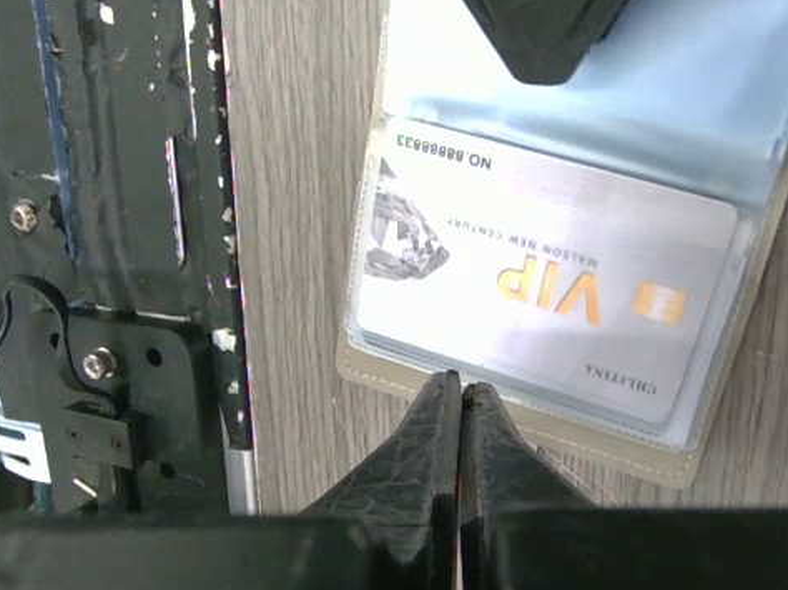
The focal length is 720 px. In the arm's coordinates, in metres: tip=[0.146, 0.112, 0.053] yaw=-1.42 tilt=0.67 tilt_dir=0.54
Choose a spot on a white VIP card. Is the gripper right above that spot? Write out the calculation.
White VIP card: pixel (539, 263)
Going straight down, the gripper lands at: (505, 344)
Error right in the image ≈ 0.008 m
Error up in the image ≈ 0.021 m
Image right, in the arm's axes = (cos(yaw), sin(yaw)) = (cos(-1.42), sin(-1.42)) = (0.150, -0.989)
Image up, in the arm's axes = (-sin(yaw), cos(yaw)) = (0.989, 0.150)
Move = error right × image right + error up × image up = 0.008 × (0.150, -0.989) + 0.021 × (0.989, 0.150) = (0.022, -0.005) m
Goal = tip + move = (0.146, 0.112) + (0.022, -0.005) = (0.168, 0.107) m
Length of the move = √(0.022² + (-0.005)²) = 0.023 m
Lined up (within 0.02 m)? 0.023 ≥ 0.02, so no
